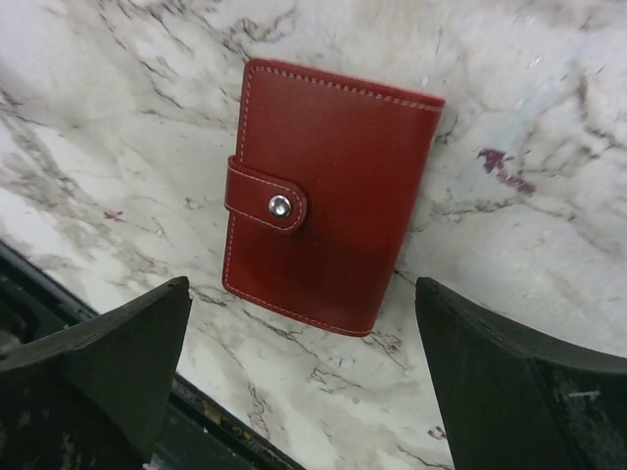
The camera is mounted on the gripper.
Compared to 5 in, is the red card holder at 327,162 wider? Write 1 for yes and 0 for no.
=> 0
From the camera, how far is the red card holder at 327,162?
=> 14.7 cm
